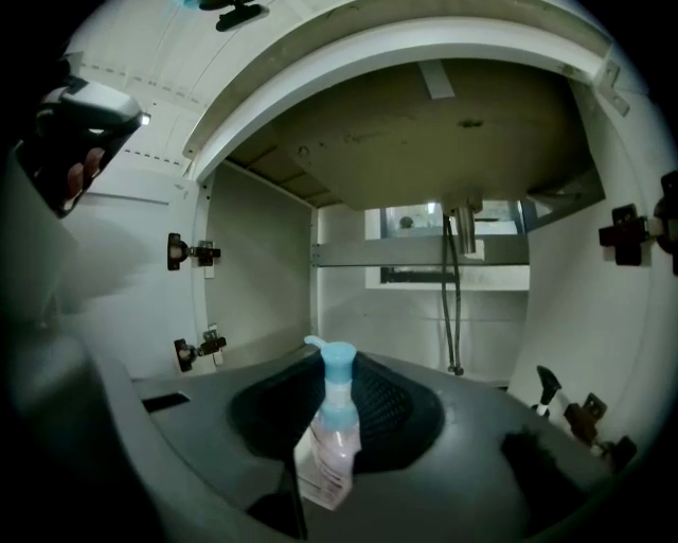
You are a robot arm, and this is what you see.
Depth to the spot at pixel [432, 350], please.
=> It's 0.449 metres away.
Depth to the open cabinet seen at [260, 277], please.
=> It's 0.379 metres away.
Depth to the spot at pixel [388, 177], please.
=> It's 0.234 metres away.
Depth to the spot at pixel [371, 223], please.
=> It's 0.580 metres away.
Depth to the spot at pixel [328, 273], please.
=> It's 0.598 metres away.
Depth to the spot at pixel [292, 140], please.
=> It's 0.165 metres away.
